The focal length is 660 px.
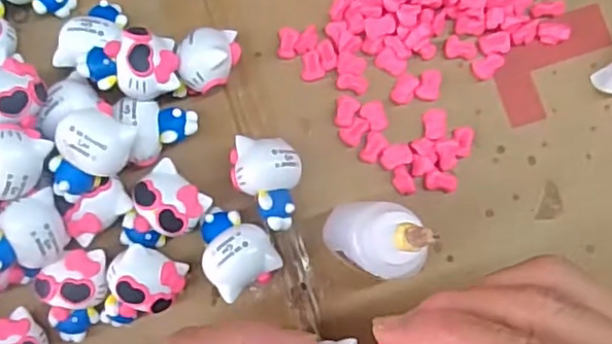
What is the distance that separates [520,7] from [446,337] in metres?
0.152

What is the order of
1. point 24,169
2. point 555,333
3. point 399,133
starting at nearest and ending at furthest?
point 555,333 < point 24,169 < point 399,133

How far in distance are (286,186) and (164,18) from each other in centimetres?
8.9

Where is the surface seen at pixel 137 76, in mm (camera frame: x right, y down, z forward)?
(-60, -34, 230)

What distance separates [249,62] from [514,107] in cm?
10.7

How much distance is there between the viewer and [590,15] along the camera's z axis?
0.279m

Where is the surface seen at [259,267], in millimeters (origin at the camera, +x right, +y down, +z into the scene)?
(-17, 34, 235)

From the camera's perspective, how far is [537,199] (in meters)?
0.266

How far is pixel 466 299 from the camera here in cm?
19.5

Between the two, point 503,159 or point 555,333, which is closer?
point 555,333

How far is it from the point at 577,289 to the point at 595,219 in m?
0.075

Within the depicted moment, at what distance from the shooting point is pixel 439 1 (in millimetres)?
265

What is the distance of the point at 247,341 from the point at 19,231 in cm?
9.0

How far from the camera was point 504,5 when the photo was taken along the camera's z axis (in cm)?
26.8

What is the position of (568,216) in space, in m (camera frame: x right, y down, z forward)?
(0.100, 0.018, 0.266)

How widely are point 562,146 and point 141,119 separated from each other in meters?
0.163

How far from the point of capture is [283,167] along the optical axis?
0.240 meters

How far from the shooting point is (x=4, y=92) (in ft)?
0.719

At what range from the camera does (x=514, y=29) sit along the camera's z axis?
27.2cm

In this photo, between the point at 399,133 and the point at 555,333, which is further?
the point at 399,133

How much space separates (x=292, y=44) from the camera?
26.5 cm

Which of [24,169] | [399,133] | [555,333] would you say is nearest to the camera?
[555,333]
